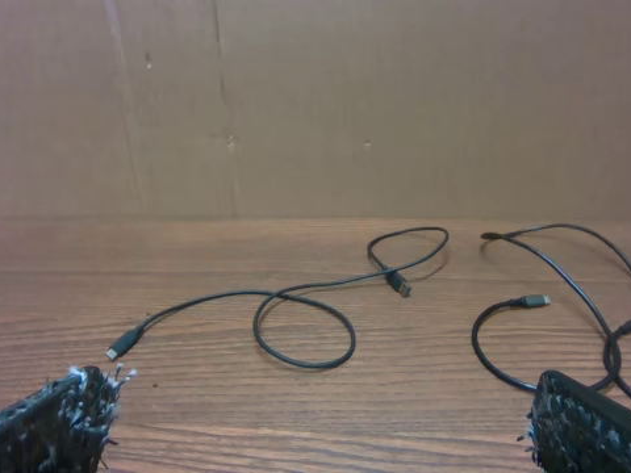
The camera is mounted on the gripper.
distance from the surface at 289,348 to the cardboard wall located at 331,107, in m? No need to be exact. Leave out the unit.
0.34
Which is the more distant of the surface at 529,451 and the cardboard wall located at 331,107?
cardboard wall located at 331,107
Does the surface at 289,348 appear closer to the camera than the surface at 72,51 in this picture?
yes
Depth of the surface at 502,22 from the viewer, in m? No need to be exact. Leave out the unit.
0.51
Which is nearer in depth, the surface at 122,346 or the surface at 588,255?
surface at 122,346
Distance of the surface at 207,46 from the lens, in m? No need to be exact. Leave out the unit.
0.56
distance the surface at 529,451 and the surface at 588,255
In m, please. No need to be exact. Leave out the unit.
0.32
